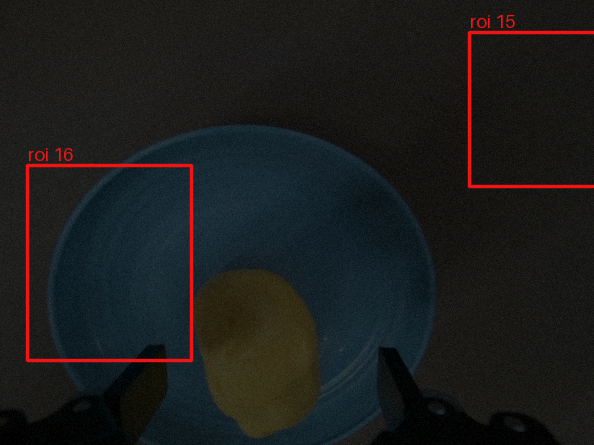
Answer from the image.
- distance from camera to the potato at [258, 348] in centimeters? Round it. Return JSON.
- {"answer_cm": 17}
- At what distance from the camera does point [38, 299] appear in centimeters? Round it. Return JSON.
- {"answer_cm": 20}
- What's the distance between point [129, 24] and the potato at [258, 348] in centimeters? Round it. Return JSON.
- {"answer_cm": 17}
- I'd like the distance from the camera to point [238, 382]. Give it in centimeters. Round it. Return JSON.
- {"answer_cm": 17}
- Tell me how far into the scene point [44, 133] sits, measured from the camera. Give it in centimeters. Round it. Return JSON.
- {"answer_cm": 18}
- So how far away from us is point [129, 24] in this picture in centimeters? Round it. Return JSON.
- {"answer_cm": 17}
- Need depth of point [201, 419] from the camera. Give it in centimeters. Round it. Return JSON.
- {"answer_cm": 23}
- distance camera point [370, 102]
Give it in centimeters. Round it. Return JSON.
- {"answer_cm": 19}
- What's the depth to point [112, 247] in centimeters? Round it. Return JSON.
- {"answer_cm": 19}
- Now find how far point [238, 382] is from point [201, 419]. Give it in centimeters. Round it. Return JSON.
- {"answer_cm": 8}
